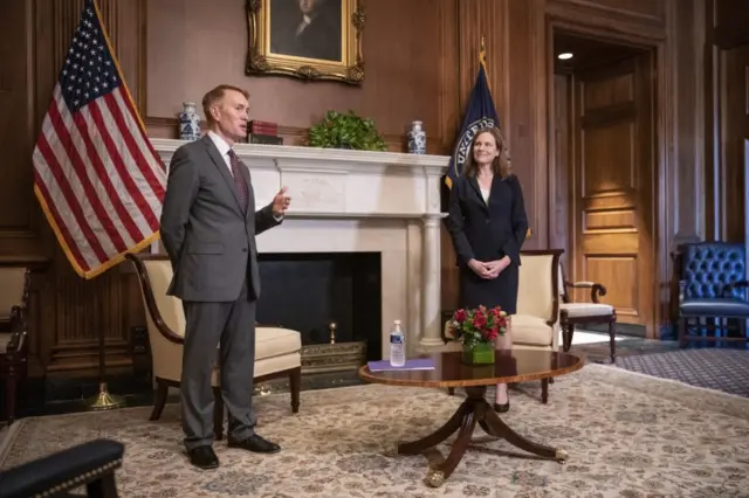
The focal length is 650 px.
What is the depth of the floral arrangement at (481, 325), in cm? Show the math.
Endpoints: (447, 329), (508, 321)
Real size: about 26.4 cm
Size in the image = sqrt((508 - 447)^2 + (329 - 321)^2) = 62 px
Distance = focal length * real size / size in the image = 650 * 26.4 / 62 = 276.8 cm
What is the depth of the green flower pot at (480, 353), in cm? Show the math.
Endpoints: (462, 353), (495, 353)
Real size: about 14.0 cm
Size in the image = 495 - 462 = 33 px
Distance = focal length * real size / size in the image = 650 * 14.0 / 33 = 275.8 cm
